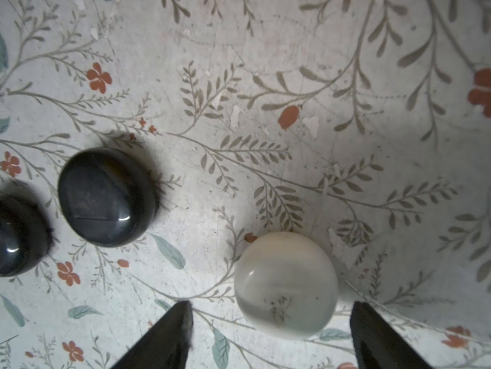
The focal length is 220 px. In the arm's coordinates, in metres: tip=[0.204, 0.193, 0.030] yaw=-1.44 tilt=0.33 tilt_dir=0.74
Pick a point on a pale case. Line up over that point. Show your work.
Pale case: pixel (285, 284)
Where the gripper would land: (275, 308)
Gap right in the image ≈ 0.003 m
Gap up in the image ≈ 0.011 m
Image right, in the arm's axes = (cos(yaw), sin(yaw)) = (cos(-1.44), sin(-1.44)) = (0.130, -0.991)
Image up, in the arm's axes = (-sin(yaw), cos(yaw)) = (0.991, 0.130)
Move = gap right * image right + gap up * image up = 0.003 * (0.130, -0.991) + 0.011 * (0.991, 0.130) = (0.011, -0.002) m
Goal = tip + move = (0.204, 0.193) + (0.011, -0.002) = (0.215, 0.191) m
Length of the move = sqrt(0.011^2 + (-0.002)^2) = 0.011 m
Already lined up (within 0.02 m)? 0.011 < 0.02, so yes
